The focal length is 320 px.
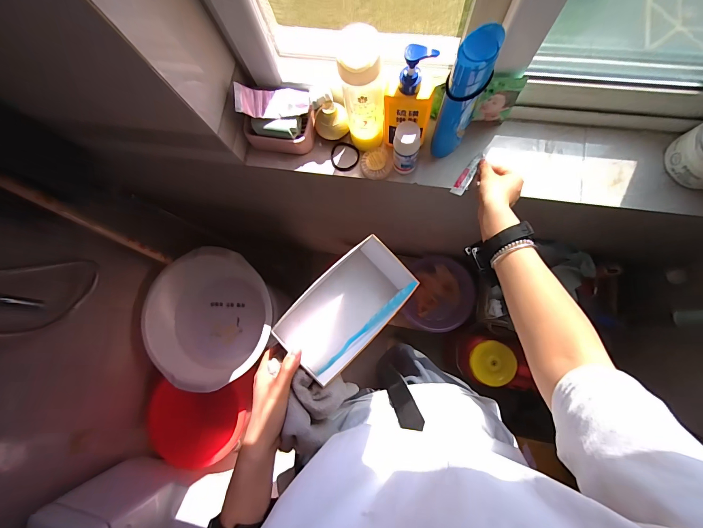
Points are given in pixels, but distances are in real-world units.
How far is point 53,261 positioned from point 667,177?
1.289 meters

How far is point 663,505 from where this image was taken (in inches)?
6.73

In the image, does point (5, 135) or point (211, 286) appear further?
point (211, 286)

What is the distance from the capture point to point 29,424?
774 millimetres

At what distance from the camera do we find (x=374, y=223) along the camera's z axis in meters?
1.108

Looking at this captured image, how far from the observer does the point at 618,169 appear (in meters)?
0.527

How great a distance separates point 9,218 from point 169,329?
1.594 ft

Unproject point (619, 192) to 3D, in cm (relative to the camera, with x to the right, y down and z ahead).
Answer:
(44.0, -11.8, 51.8)

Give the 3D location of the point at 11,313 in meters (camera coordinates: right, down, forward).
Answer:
(-0.684, 0.100, 0.634)

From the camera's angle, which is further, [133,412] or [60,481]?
[133,412]

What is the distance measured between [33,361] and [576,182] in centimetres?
121.0

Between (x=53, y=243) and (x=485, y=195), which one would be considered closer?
(x=485, y=195)

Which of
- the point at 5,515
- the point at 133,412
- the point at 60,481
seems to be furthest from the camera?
the point at 133,412

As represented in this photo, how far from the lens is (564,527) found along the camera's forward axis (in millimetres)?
187

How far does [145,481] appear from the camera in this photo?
1.011 meters

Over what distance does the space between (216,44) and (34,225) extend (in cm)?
63.7

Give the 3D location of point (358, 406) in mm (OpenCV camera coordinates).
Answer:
(10, 209, 465)

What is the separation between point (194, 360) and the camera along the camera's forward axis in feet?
3.539

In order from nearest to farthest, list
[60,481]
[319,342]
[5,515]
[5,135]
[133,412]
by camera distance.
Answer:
[319,342]
[5,135]
[5,515]
[60,481]
[133,412]

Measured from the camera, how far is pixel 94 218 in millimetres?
788

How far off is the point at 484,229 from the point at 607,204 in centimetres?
24.8

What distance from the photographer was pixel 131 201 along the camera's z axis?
0.892 metres

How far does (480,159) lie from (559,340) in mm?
328
